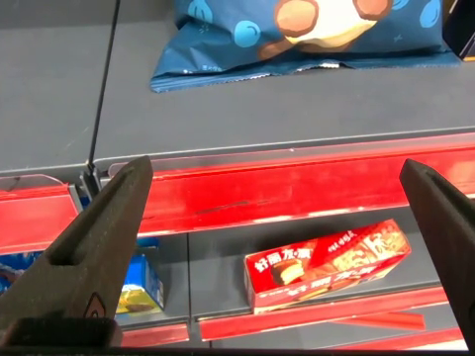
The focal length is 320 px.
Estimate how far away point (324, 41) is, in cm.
18.8
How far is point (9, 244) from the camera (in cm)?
18.4
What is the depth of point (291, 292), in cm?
45.8
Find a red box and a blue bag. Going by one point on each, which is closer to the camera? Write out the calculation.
Red box: at (326, 266), depth ≈ 45.1 cm
Blue bag: at (298, 29), depth ≈ 17.8 cm
Comparison: 17.8 < 45.1
Answer: blue bag
